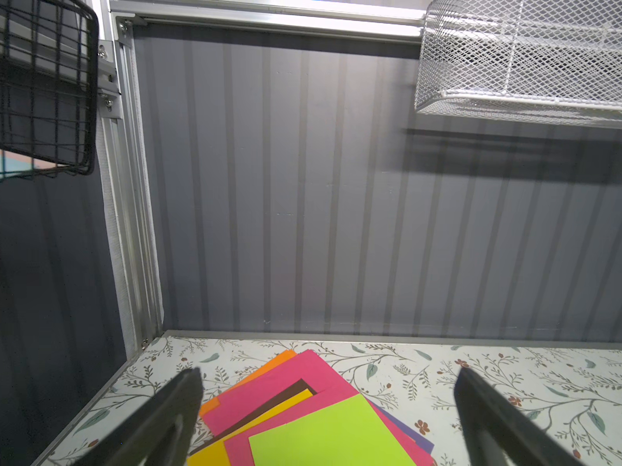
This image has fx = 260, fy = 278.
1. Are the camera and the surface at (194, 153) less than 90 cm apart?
yes
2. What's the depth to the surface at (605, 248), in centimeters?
Roughly 44.4 cm.
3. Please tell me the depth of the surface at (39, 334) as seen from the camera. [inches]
That's 12.1 in.
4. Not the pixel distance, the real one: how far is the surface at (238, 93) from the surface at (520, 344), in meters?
~0.621 m
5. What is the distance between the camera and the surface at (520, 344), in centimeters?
Its depth is about 45.0 cm.
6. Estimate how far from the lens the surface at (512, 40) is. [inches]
I'd estimate 10.3 in.
